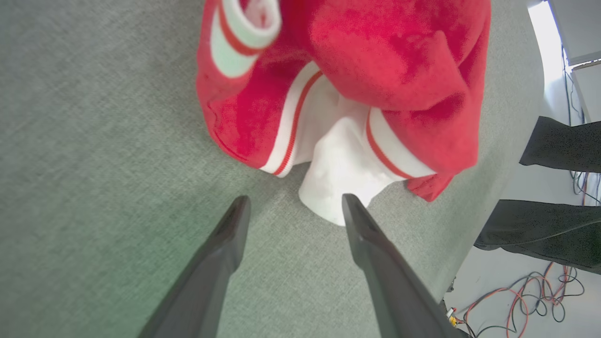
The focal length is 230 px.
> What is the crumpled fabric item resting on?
a grey-green table surface
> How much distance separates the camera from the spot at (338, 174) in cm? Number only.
12.4
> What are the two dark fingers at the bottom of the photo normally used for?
gripping objects
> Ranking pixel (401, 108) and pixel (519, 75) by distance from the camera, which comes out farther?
pixel (519, 75)
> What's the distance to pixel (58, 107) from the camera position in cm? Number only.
10.7
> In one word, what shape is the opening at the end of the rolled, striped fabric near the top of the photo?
round
